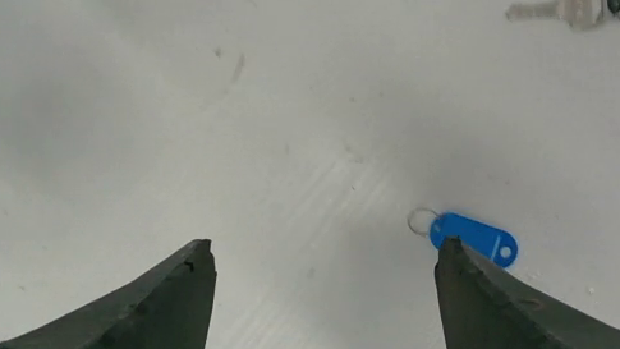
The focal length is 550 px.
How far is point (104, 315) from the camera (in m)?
0.091
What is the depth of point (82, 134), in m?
0.342
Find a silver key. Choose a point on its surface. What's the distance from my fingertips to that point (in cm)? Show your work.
Where the fingertips would meet: pixel (324, 250), depth ≈ 14.9 cm
Silver key: pixel (574, 7), depth ≈ 30.3 cm
Ahead = object depth − fingertip depth = 30.3 − 14.9 = 15.4 cm
Right of the fingertips ≈ 13.6 cm
Down from the fingertips ≈ -11.5 cm
Straight-line distance = √(ahead² + right² + down²) = √(15.4² + 13.6² + (-11.5)²) = 23.5 cm
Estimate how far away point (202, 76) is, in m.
0.332
